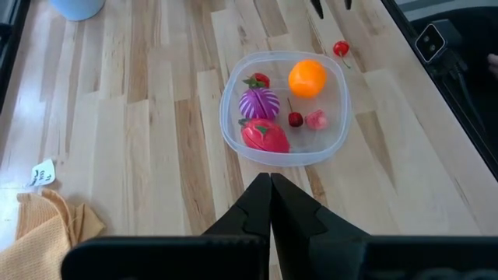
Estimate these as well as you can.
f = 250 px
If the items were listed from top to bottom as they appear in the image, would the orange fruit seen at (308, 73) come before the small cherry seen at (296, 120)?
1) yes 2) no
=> 1)
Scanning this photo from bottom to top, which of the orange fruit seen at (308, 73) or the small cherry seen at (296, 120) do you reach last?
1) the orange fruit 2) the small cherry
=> 1)
